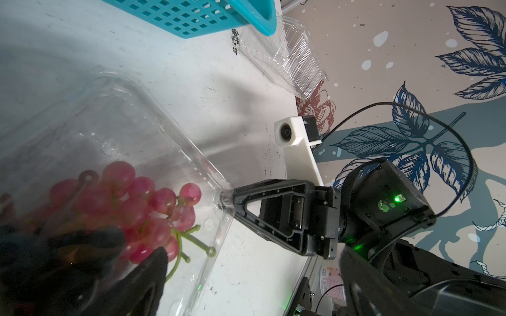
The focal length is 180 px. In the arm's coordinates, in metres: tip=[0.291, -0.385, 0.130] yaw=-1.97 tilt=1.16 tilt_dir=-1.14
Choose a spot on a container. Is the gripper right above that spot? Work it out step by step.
Container: pixel (102, 124)
Going straight down, the gripper lands at: (178, 243)
Offset right in the picture ≈ -0.044 m
Offset up in the picture ≈ 0.082 m
Picture right, in the arm's axes = (cos(yaw), sin(yaw)) = (cos(-1.97), sin(-1.97)) = (-0.389, -0.921)
Picture up, in the arm's axes = (-sin(yaw), cos(yaw)) = (0.921, -0.389)
Move = offset right · picture right + offset up · picture up = -0.044 · (-0.389, -0.921) + 0.082 · (0.921, -0.389) = (0.093, 0.009) m
Goal = tip + move = (0.291, -0.385) + (0.093, 0.009) = (0.384, -0.376) m
Distance to move = √(0.093² + 0.009²) = 0.093 m
Lined up (within 0.02 m)? 0.093 ≥ 0.02, so no
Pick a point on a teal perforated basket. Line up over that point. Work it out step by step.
Teal perforated basket: pixel (188, 18)
Going straight down, the gripper lands at: (178, 243)
Offset right in the picture ≈ -0.013 m (measured parallel to the ground, though from here the point appears right of the landing spot)
Offset up in the picture ≈ 0.183 m
Picture right, in the arm's axes = (cos(yaw), sin(yaw)) = (cos(-1.97), sin(-1.97)) = (-0.389, -0.921)
Picture up, in the arm's axes = (-sin(yaw), cos(yaw)) = (0.921, -0.389)
Move = offset right · picture right + offset up · picture up = -0.013 · (-0.389, -0.921) + 0.183 · (0.921, -0.389) = (0.174, -0.059) m
Goal = tip + move = (0.291, -0.385) + (0.174, -0.059) = (0.465, -0.444) m
Distance to move = √(0.174² + (-0.059)²) = 0.184 m
Lined up before moving (within 0.02 m)? 0.184 ≥ 0.02, so no
